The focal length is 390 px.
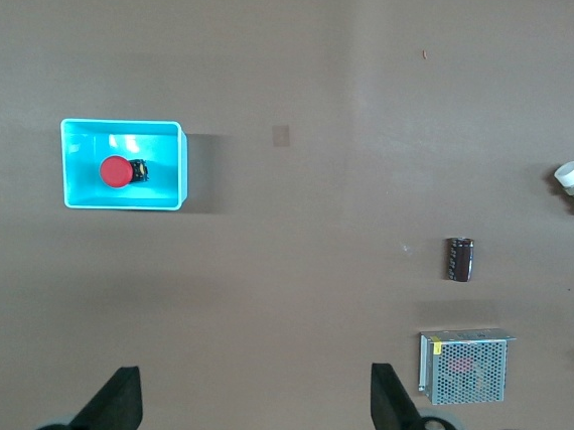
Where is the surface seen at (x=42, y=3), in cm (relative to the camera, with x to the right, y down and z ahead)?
(-32.4, -28.1, 52.0)

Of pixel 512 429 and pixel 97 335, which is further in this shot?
pixel 512 429

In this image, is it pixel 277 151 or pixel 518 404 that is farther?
pixel 518 404

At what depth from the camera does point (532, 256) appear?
595 millimetres

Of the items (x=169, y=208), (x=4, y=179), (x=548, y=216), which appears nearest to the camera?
(x=169, y=208)

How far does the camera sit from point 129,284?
567 mm

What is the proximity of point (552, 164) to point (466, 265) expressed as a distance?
7.82 inches

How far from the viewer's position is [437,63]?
0.555m

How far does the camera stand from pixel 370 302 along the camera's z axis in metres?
0.590

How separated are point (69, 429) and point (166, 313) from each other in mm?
490

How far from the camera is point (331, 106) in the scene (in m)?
0.554

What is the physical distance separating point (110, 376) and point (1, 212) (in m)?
0.285

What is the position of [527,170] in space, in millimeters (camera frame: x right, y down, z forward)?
(356, -66, 579)

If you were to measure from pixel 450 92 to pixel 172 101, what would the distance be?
392 millimetres

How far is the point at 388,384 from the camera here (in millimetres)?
130

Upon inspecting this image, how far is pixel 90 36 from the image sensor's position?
527 millimetres

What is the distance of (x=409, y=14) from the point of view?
54.6 cm

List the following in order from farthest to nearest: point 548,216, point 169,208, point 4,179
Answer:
1. point 548,216
2. point 4,179
3. point 169,208

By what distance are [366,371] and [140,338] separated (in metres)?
0.349

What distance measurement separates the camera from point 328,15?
1.773 ft

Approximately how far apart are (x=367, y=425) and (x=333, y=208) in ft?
1.158

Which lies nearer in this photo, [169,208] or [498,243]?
[169,208]

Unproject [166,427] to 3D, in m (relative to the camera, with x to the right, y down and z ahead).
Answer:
(-0.188, 0.332, 0.594)
